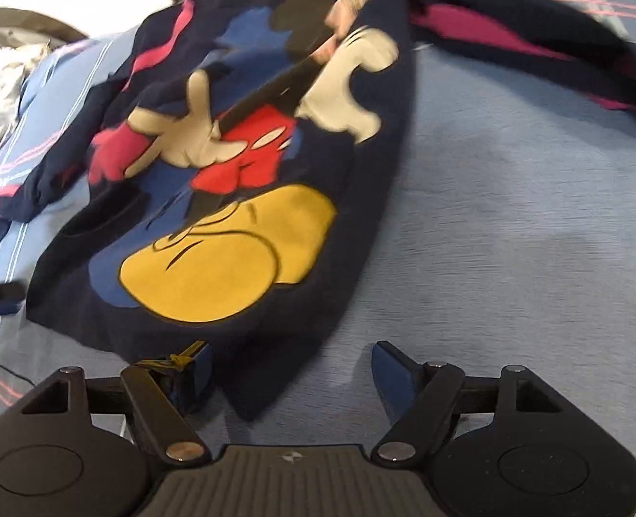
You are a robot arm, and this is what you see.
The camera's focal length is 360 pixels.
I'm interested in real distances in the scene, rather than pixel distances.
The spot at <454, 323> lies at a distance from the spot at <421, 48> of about 0.174 m.
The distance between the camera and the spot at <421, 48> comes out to 0.201 m.
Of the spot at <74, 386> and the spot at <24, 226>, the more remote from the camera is the spot at <24, 226>.
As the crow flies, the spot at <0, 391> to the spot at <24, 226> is 0.212 m.
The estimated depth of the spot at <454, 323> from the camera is 0.153 m.
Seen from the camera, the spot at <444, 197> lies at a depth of 0.175 m.
